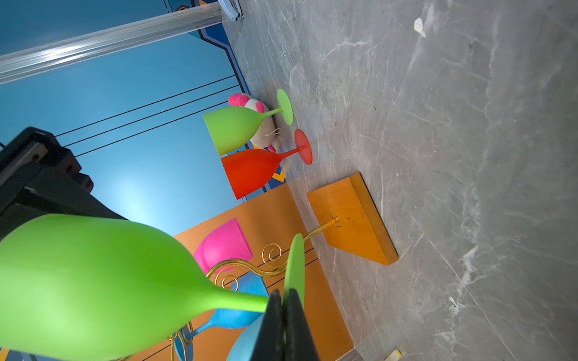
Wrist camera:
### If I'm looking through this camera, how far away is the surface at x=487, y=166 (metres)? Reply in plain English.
The surface at x=487, y=166 is at a depth of 0.154 m.

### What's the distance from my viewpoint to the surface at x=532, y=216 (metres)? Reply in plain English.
Along the camera's viewing axis, the surface at x=532, y=216 is 0.142 m out.

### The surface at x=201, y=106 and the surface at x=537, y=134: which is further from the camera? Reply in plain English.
Of the surface at x=201, y=106 and the surface at x=537, y=134, the one with the larger depth is the surface at x=201, y=106.

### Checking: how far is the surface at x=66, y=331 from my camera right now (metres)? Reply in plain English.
The camera depth at the surface at x=66, y=331 is 0.095 m.

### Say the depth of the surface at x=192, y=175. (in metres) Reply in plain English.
The range from the camera to the surface at x=192, y=175 is 0.705 m.

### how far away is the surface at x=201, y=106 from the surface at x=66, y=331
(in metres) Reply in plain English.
The estimated distance from the surface at x=201, y=106 to the surface at x=66, y=331 is 0.722 m.

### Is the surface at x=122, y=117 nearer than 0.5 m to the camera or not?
Nope.

